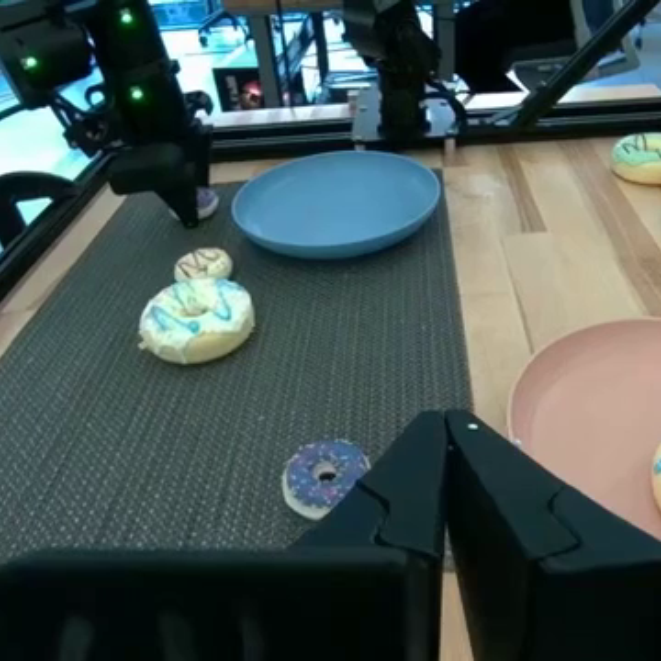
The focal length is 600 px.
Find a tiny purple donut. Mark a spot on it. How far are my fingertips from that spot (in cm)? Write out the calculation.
Where the fingertips would meet: at (449, 441), depth ≈ 11.0 cm
Tiny purple donut: at (325, 467), depth ≈ 33.4 cm
Forward = object depth − fingertip depth = 33.4 − 11.0 = 22.4 cm
Right of the fingertips ≈ -4.8 cm
Down from the fingertips ≈ 5.4 cm
Total distance = √(forward² + right² + down²) = √(22.4² + (-4.8)² + 5.4²) = 23.5 cm
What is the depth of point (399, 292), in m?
0.49
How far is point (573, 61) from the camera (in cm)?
68.2
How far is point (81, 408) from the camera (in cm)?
40.7
